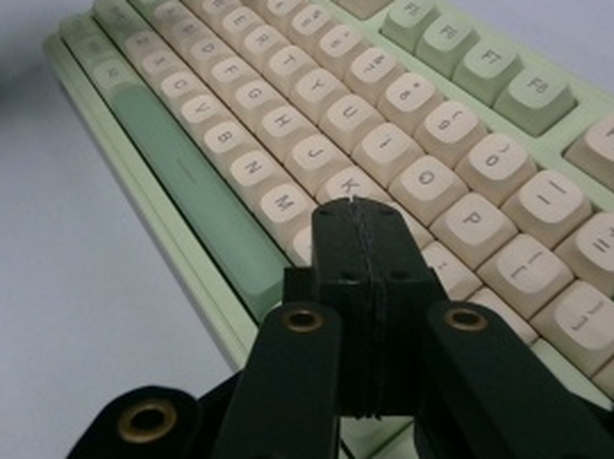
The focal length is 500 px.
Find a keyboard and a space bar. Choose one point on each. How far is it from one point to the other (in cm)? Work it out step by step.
Keyboard: pixel (289, 87), depth ≈ 18.7 cm
Space bar: pixel (244, 251), depth ≈ 15.2 cm
Difference across the image ≈ 6.0 cm
Depth difference = 18.7 - 15.2 = 3.5 cm
Distance = √(difference across the image² + depth difference²) = √(6.0² + 3.5²) = 6.9 cm
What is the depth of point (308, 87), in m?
0.181
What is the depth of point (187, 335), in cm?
16.9
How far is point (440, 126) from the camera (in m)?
0.156
